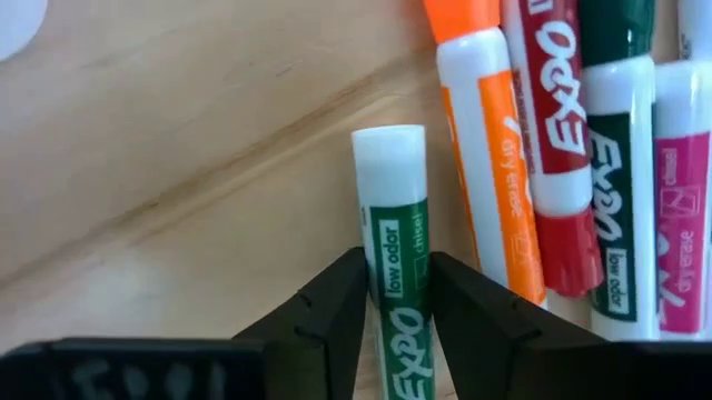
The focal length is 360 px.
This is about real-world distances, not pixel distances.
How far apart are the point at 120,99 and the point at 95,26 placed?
1.6cm

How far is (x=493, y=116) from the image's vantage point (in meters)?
0.082

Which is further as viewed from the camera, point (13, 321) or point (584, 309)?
point (584, 309)

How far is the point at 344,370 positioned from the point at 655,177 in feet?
0.321

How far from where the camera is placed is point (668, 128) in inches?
3.77

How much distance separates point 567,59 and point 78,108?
11.3 centimetres

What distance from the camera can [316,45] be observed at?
0.085 meters

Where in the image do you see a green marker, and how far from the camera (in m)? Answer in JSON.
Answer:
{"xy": [396, 267], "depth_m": 0.090}

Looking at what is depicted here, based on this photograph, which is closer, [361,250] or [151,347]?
[151,347]

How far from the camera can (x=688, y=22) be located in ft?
0.316

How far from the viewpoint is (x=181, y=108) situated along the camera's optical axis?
0.279 ft

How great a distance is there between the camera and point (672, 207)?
0.334 ft

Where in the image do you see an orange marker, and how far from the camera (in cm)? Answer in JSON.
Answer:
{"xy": [488, 167], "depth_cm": 8.5}

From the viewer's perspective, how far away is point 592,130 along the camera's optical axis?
0.095 metres

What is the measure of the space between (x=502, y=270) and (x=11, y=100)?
0.403ft

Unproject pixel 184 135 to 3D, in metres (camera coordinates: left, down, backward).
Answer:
(0.042, -0.017, -0.087)

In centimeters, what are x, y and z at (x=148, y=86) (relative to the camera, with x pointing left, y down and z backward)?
(4.9, -2.7, -8.3)

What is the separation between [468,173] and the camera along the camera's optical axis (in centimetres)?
8.9

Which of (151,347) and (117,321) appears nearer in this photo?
(151,347)
